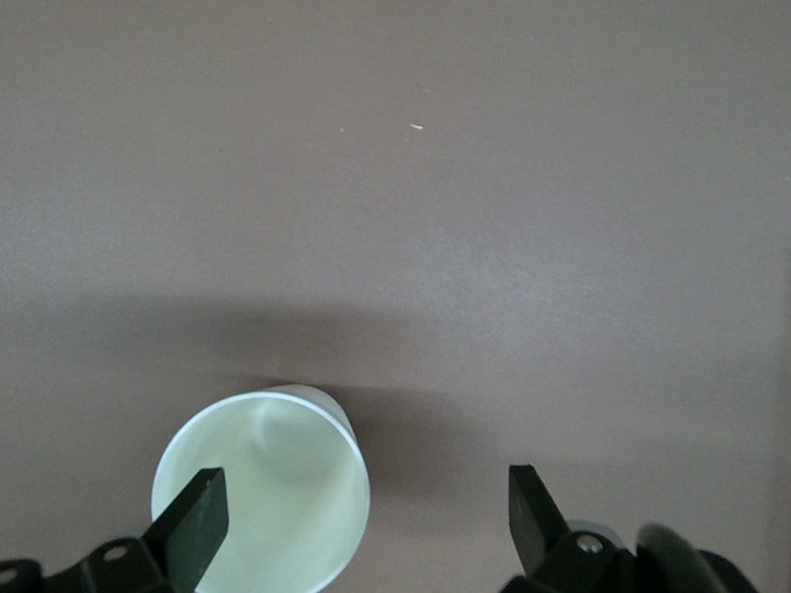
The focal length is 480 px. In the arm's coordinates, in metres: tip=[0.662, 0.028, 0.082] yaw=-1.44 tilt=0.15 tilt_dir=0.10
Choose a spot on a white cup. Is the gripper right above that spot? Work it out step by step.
White cup: pixel (281, 441)
Spot straight below the gripper: (375, 420)
Gap right in the picture ≈ -0.048 m
Gap up in the picture ≈ -0.011 m
Picture right, in the arm's axes = (cos(yaw), sin(yaw)) = (cos(-1.44), sin(-1.44)) = (0.130, -0.991)
Picture up, in the arm's axes = (-sin(yaw), cos(yaw)) = (0.991, 0.130)
Move = gap right · picture right + gap up · picture up = -0.048 · (0.130, -0.991) + (-0.011) · (0.991, 0.130) = (-0.017, 0.046) m
New position = tip + move = (0.662, 0.028) + (-0.017, 0.046) = (0.645, 0.074) m
Distance to move = √((-0.017)² + 0.046²) = 0.049 m
Lined up (within 0.02 m)? 0.049 ≥ 0.02, so no
